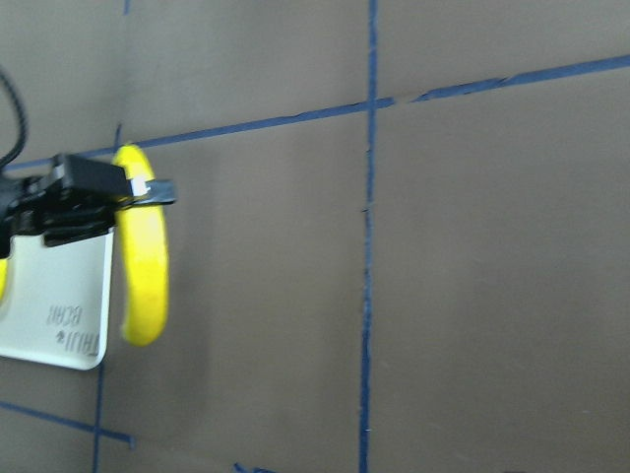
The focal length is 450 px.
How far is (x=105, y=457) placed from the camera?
62.2cm

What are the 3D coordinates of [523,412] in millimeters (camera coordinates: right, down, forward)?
(177, 152, 389)

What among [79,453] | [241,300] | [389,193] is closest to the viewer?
[389,193]

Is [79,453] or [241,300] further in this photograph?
[79,453]

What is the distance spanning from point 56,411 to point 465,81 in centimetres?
71.6

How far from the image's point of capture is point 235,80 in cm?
57.5

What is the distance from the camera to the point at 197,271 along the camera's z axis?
1.891 ft

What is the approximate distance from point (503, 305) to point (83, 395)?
58.7cm

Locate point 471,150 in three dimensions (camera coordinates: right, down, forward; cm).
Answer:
(14.6, -8.0, 43.0)

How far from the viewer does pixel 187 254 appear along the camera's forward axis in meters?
0.59

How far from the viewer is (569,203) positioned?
387 millimetres

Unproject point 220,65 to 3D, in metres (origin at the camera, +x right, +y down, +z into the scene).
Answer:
(-0.123, -0.219, 0.589)

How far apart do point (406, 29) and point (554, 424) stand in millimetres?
397

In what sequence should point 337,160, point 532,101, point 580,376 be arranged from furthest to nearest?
1. point 337,160
2. point 532,101
3. point 580,376

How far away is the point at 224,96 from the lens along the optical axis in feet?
1.90

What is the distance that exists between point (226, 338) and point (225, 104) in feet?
0.95

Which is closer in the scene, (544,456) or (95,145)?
(544,456)

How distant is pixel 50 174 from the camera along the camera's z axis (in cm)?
36.1

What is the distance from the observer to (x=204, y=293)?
0.57m

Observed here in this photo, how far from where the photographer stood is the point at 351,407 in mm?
462

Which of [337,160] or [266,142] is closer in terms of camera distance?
[337,160]

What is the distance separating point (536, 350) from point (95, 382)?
0.57 m

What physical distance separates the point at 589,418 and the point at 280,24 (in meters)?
0.52
